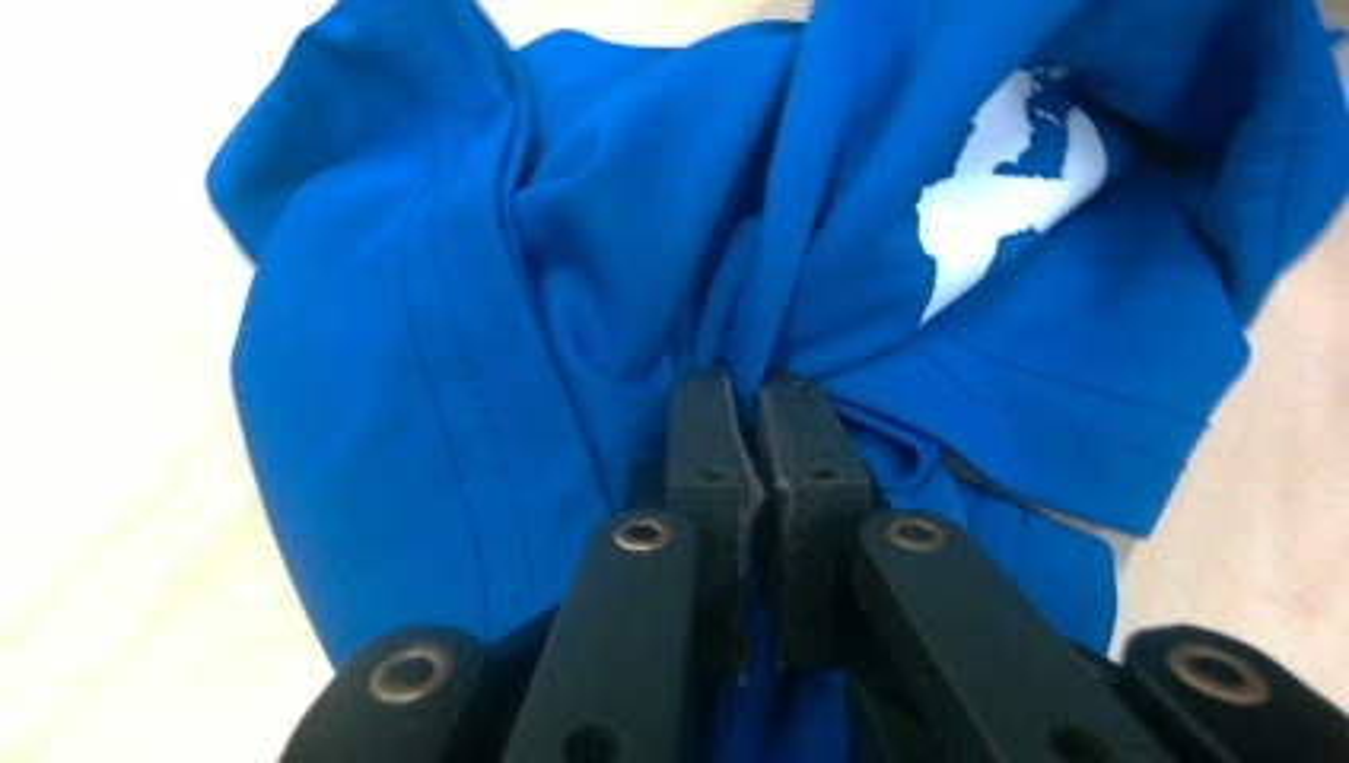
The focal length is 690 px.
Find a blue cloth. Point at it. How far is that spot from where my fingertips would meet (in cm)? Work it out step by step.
Where the fingertips would meet: pixel (734, 427), depth ≈ 11.4 cm
Blue cloth: pixel (968, 208), depth ≈ 12.0 cm
Forward = object depth - fingertip depth = 12.0 - 11.4 = 0.6 cm
Right of the fingertips ≈ 4.2 cm
Down from the fingertips ≈ -3.8 cm
Total distance = √(forward² + right² + down²) = √(0.6² + 4.2² + (-3.8)²) = 5.7 cm
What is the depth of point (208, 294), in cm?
12.9
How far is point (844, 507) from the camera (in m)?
0.075
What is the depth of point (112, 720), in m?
0.098
